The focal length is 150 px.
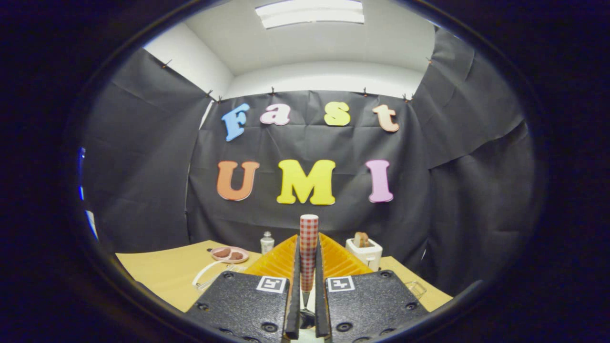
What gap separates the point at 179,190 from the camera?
2.531ft

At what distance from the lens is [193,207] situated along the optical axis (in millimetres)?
830

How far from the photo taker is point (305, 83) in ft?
3.965

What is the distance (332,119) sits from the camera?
40.24 inches

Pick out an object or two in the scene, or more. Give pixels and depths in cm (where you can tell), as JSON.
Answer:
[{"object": "small white shaker", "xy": [267, 242], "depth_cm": 57.6}, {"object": "tan table", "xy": [162, 272]}, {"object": "white toaster", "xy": [365, 252], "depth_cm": 47.9}, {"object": "spoon", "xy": [308, 257]}, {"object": "small pink plate", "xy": [229, 254], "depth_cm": 60.6}]

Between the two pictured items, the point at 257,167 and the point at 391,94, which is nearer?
the point at 257,167

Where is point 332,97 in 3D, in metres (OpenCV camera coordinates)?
(0.187, -0.726, 1.078)

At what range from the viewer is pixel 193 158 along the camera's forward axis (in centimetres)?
91.1

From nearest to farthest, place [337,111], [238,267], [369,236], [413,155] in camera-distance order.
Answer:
[238,267] → [369,236] → [413,155] → [337,111]

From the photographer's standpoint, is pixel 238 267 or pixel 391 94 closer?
pixel 238 267

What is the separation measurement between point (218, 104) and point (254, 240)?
1.362 metres

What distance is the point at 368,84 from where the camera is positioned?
113.0 centimetres

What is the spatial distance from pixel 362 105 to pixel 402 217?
3.291ft

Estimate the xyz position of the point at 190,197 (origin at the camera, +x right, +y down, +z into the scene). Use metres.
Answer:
(-0.845, 0.177, 0.841)

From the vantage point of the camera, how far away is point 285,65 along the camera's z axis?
4.602ft

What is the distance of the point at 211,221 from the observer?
83.4 centimetres

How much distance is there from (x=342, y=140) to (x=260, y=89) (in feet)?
3.604

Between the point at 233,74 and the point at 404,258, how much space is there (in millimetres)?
2932
